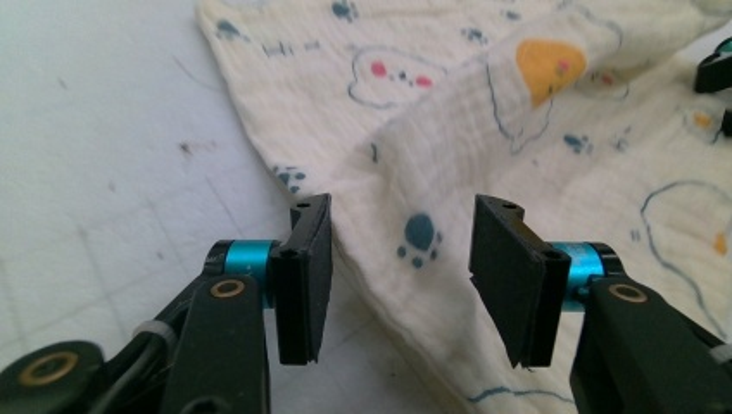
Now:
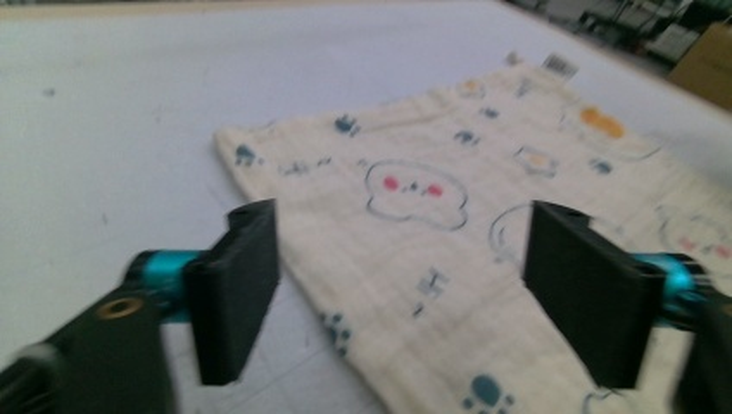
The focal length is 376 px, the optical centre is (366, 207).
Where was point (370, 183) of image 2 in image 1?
[356, 68]
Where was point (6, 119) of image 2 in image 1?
out of view
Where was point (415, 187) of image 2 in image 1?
[403, 76]
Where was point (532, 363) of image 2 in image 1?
hidden
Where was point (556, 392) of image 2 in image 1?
hidden
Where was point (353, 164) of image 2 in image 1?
[342, 49]
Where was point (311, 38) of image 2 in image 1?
out of view
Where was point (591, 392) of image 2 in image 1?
hidden
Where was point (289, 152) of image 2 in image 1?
[274, 32]
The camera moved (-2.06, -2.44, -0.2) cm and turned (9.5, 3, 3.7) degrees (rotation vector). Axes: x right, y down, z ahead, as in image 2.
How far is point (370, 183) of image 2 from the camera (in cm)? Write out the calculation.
Match in image 1: (356, 68)
Lens distortion: small
With the camera's turn undone = (356, 68) rotated by (-9.5, -3, -3.7) degrees = (330, 136)
Disparity in y = 136 - 183 = -47 px
Pixels from centre = 136 - 207 = -71 px
Depth = (focal length · move down - pixels from centre · move ahead) / disparity = (376 · (-2.44) - (-71) · (-0.2)) / (-47) = (-917.44 - 14.2) / (-47) = -931.64 / (-47) = 19.8 cm
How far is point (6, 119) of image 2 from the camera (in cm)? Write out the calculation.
Match in image 1: out of view, so can't triangulate
Estimated depth ≈ 17.9 cm
